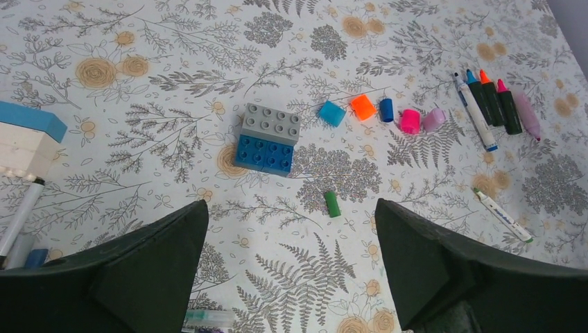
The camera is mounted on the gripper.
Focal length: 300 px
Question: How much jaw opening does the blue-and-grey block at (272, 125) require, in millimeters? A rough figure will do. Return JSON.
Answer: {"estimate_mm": 36}

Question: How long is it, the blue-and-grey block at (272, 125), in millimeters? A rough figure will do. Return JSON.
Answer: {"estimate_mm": 62}

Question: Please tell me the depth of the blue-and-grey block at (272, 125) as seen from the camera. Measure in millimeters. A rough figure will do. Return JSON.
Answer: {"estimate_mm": 330}

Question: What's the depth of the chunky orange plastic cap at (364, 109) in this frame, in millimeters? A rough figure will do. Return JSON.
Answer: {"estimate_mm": 408}

